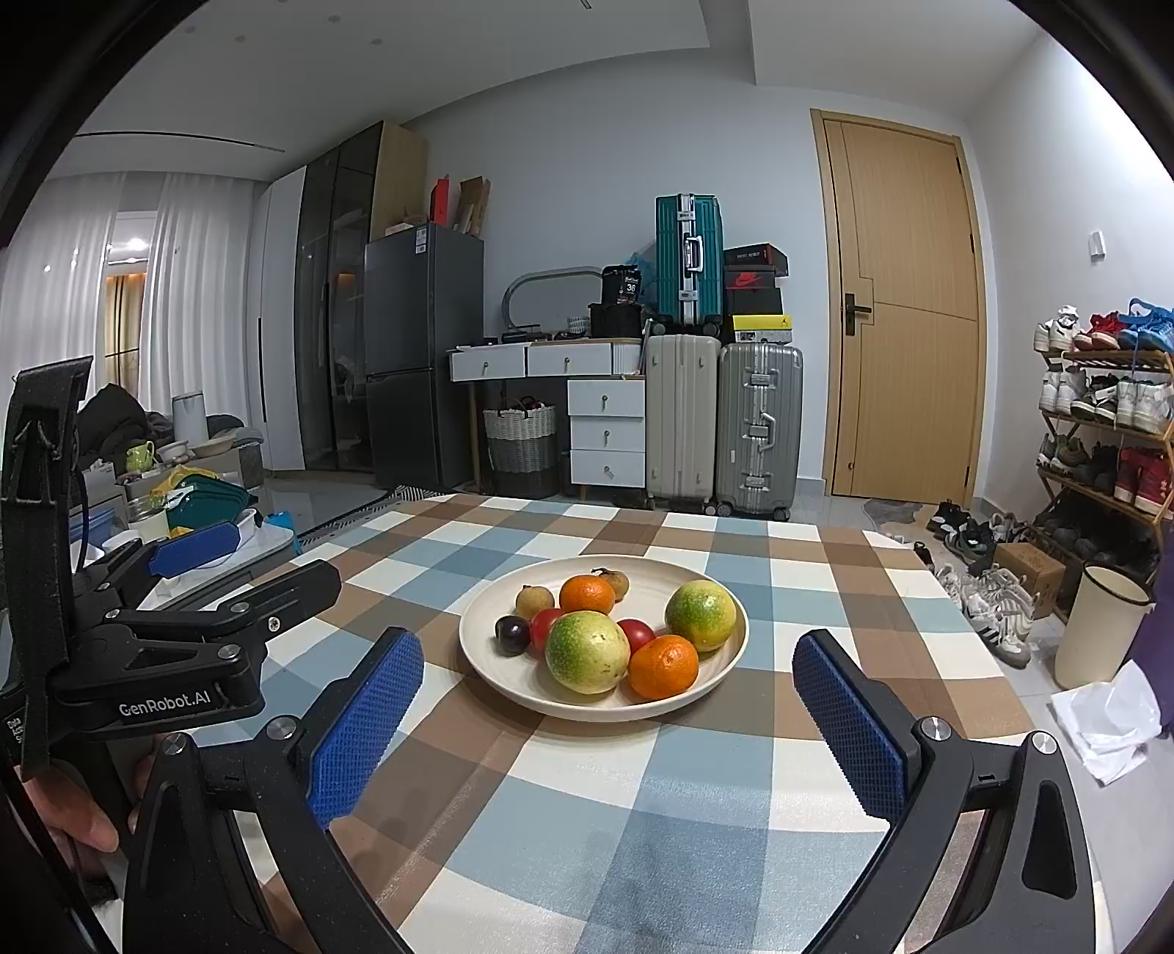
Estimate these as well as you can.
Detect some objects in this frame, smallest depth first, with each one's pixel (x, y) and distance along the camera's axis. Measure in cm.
- green round fruit: [585, 651], 23.7 cm
- brown round fruit: [667, 666], 23.7 cm
- beige plate: [524, 678], 27.0 cm
- green round fruit: [702, 612], 27.6 cm
- red tomato: [638, 634], 27.6 cm
- dark purple fruit: [512, 632], 28.8 cm
- red tomato: [540, 625], 28.8 cm
- brown round fruit: [585, 592], 32.0 cm
- brown round fruit: [531, 600], 32.7 cm
- teal suitcase: [690, 274], 166.3 cm
- silver suitcase: [760, 399], 168.3 cm
- silver suitcase: [682, 383], 177.9 cm
- gray refrigerator: [423, 296], 194.8 cm
- woven laundry basket: [522, 442], 204.7 cm

